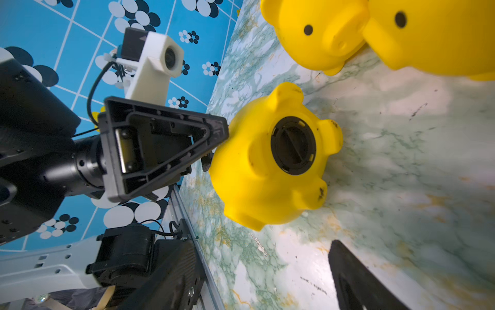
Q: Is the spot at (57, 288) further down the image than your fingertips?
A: yes
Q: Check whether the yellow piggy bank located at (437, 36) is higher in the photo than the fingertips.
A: yes
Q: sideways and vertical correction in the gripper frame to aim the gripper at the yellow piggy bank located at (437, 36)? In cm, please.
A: 8.8 cm right and 9.8 cm up
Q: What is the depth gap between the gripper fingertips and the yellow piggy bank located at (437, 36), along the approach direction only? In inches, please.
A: 1.5 in
